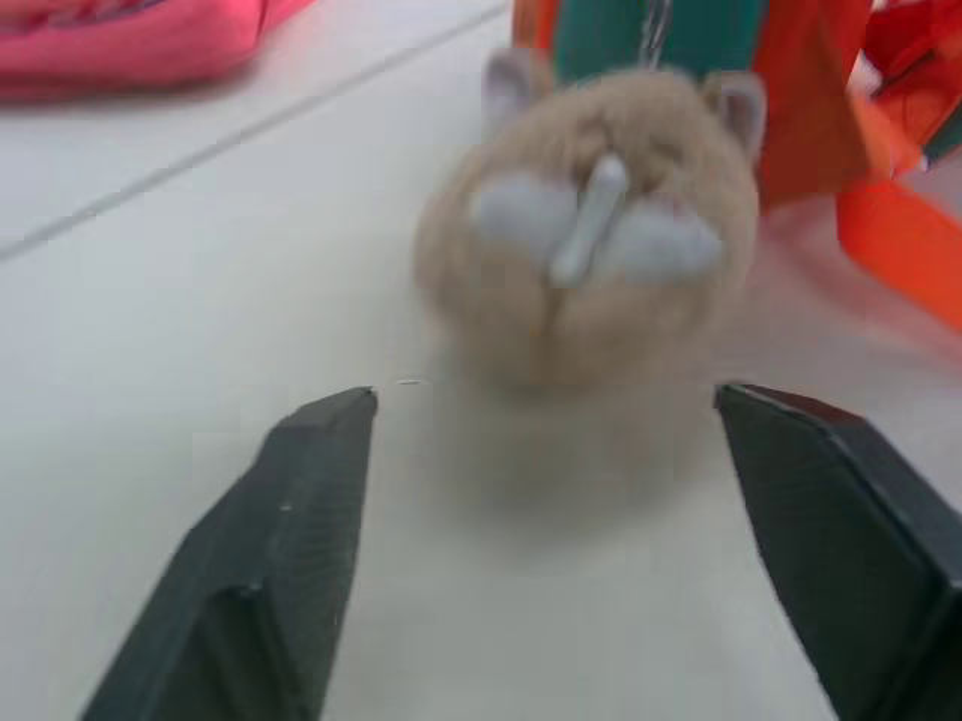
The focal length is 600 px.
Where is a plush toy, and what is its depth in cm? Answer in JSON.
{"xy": [586, 247], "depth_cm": 11.7}
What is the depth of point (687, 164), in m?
0.119
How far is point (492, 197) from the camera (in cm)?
12.1
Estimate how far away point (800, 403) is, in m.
0.083
